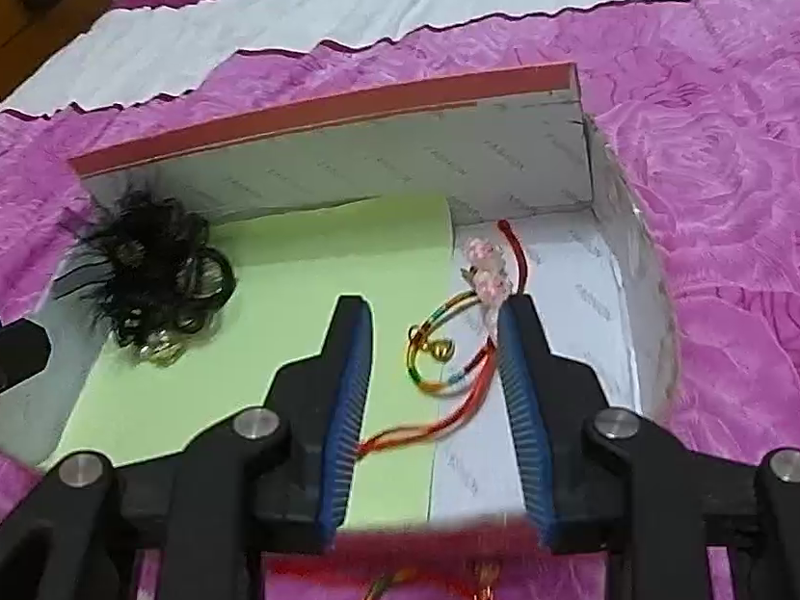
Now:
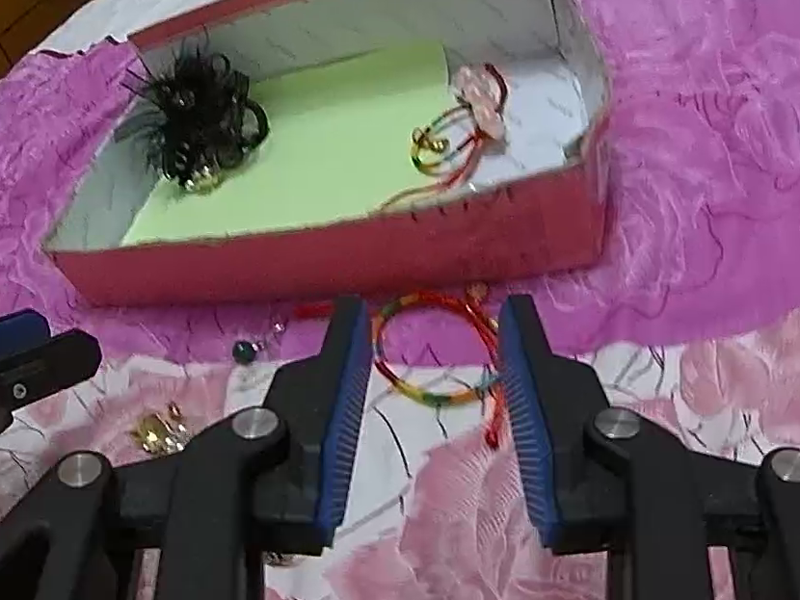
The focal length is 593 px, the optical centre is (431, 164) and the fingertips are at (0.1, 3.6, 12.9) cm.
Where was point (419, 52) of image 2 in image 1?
[417, 204]
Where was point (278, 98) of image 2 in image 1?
[246, 244]
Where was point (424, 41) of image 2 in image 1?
[423, 192]
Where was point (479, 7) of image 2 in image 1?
[493, 157]
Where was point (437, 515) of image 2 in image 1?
out of view
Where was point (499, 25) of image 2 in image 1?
[518, 176]
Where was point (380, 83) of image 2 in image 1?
[369, 238]
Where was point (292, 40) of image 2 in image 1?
[259, 181]
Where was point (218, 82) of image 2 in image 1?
[169, 234]
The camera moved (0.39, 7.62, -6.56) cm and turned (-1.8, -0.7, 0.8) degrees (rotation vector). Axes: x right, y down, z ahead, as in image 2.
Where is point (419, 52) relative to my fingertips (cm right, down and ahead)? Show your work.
Same point in image 1: (417, 204)
Lens distortion: small
With the camera's turn undone = (417, 204) rotated by (1.8, 0.7, -0.8) degrees = (425, 185)
Parallax in y = 185 - 52 = 133 px
Pixels from centre = 185 - 164 = 21 px
Depth = (focal length * move down - pixels from centre * move ahead) / parallax = (593 * 7.62 - 21 * (-6.56)) / 133 = (4518.66 - (-137.76)) / 133 = 4656.42 / 133 = 35.0 cm
Right of the camera = (x - centre x) * depth / focal length = (419 - 431) * 35.0 / 593 = -0.7 cm
Down from the camera = (y - centre y) * depth / focal length = (52 - 164) * 35.0 / 593 = -6.6 cm
From the fingertips = (right, down, depth) - fingertips = (-0.7, -6.6, 35.0) - (0.1, 3.6, 12.9) = (-0.8, -10.2, 22.1) cm
Between the fingers? no
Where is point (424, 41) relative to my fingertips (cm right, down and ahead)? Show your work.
Same point in image 1: (423, 192)
Lens distortion: small
With the camera's turn undone = (423, 192) rotated by (1.8, 0.7, -0.8) degrees = (431, 173)
Parallax in y = 173 - 41 = 132 px
Pixels from centre = 173 - 164 = 9 px
Depth = (focal length * move down - pixels from centre * move ahead) / parallax = (593 * 7.62 - 9 * (-6.56)) / 132 = (4518.66 - (-59.04)) / 132 = 4577.7 / 132 = 34.7 cm
Right of the camera = (x - centre x) * depth / focal length = (424 - 431) * 34.7 / 593 = -0.4 cm
Down from the camera = (y - centre y) * depth / focal length = (41 - 164) * 34.7 / 593 = -7.2 cm
From the fingertips = (right, down, depth) - fingertips = (-0.4, -7.2, 34.7) - (0.1, 3.6, 12.9) = (-0.5, -10.8, 21.8) cm
Between the fingers? no
